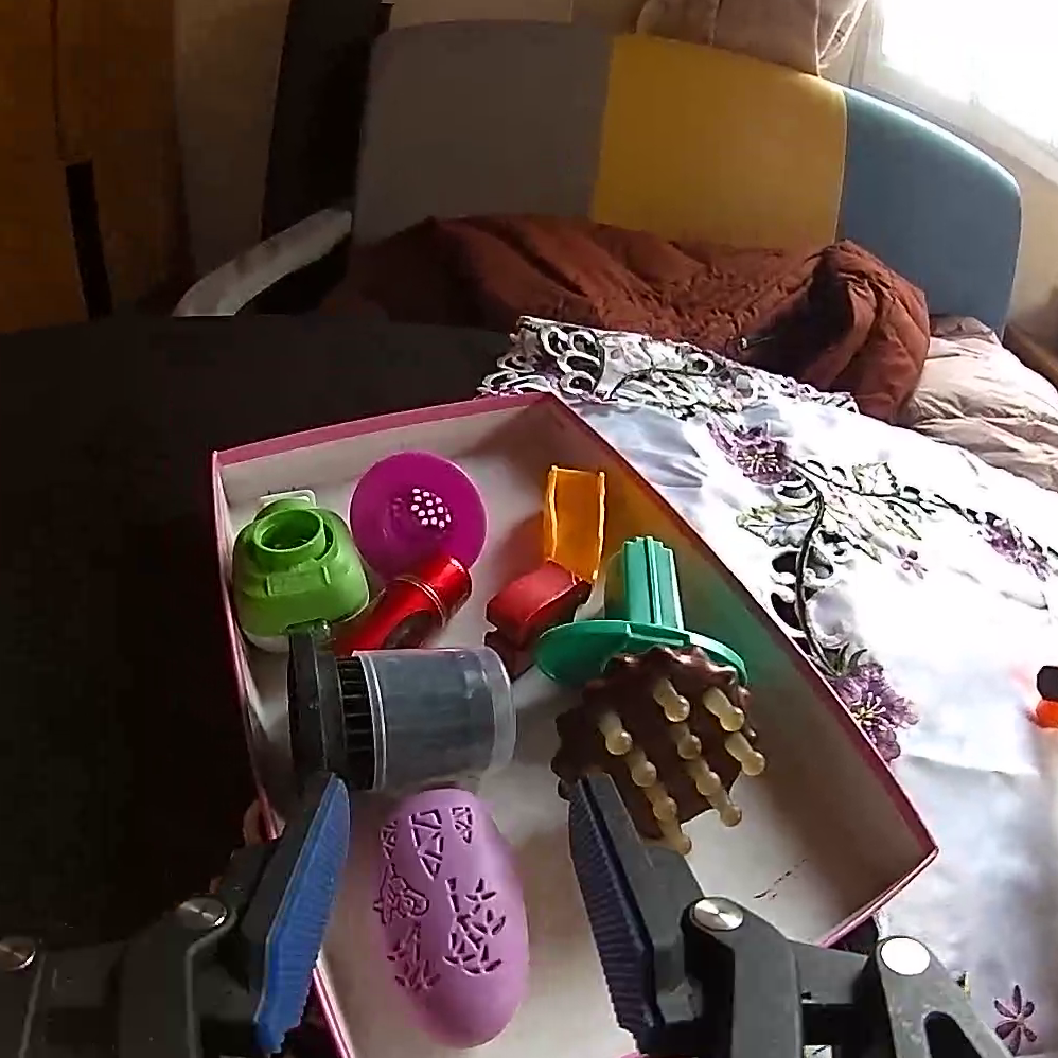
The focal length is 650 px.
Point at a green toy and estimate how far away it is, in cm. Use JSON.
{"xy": [298, 570], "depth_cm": 22.9}
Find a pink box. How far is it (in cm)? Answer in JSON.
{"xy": [828, 839], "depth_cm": 19.2}
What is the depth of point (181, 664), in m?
0.246
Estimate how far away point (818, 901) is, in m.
0.177
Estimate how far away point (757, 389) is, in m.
0.446
